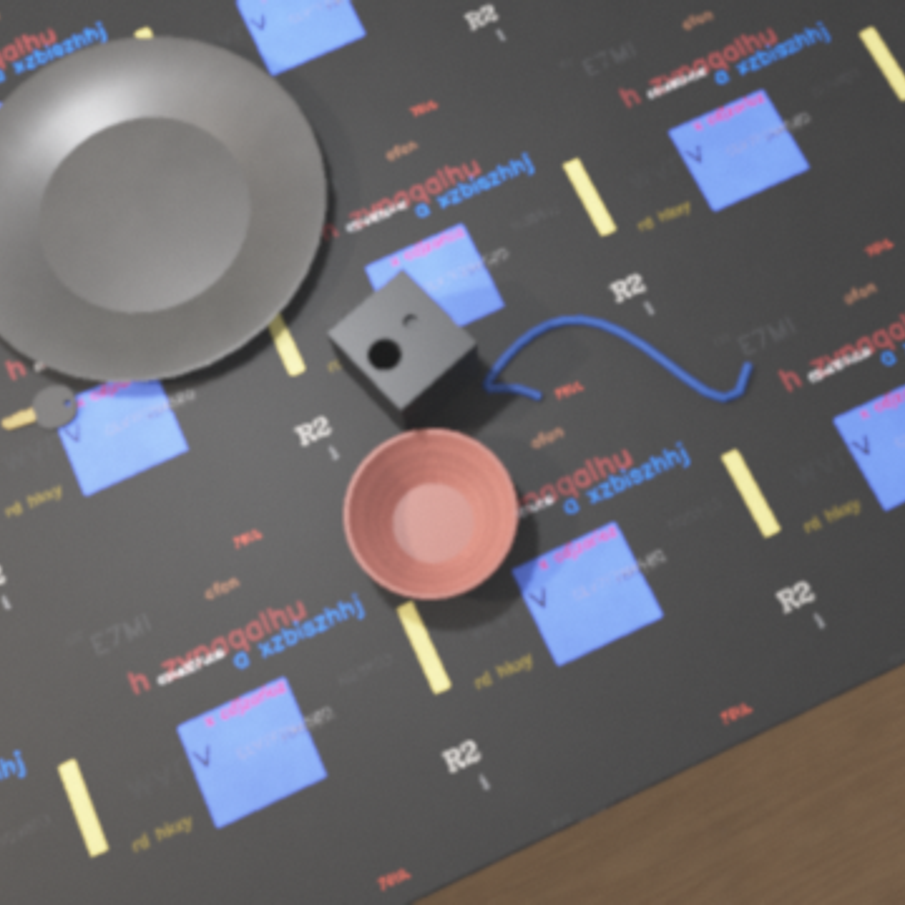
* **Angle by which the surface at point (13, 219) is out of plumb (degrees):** 72
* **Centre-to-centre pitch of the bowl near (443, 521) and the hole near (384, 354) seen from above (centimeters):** 9
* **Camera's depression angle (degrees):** 75
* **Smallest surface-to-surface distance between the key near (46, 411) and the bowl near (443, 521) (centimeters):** 18
